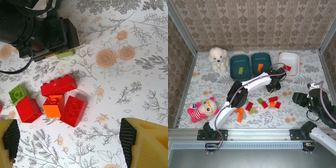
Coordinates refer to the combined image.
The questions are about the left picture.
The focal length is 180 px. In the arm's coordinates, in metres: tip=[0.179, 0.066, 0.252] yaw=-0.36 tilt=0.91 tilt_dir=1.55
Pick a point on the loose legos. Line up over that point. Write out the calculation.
Loose legos: at (58, 85)
Spot straight below the gripper: (127, 131)
Offset right in the picture ≈ -0.107 m
Offset up in the picture ≈ 0.084 m
Picture right, in the arm's axes = (cos(yaw), sin(yaw)) = (cos(-0.36), sin(-0.36)) = (0.936, -0.352)
Picture up, in the arm's axes = (-sin(yaw), cos(yaw)) = (0.352, 0.936)
Move = offset right * picture right + offset up * picture up = -0.107 * (0.936, -0.352) + 0.084 * (0.352, 0.936) = (-0.071, 0.116) m
Goal = tip + move = (0.179, 0.066) + (-0.071, 0.116) = (0.108, 0.182) m
Distance to move = sqrt((-0.071)^2 + 0.116^2) = 0.136 m
Already lined up (within 0.02 m)? 0.136 >= 0.02, so no
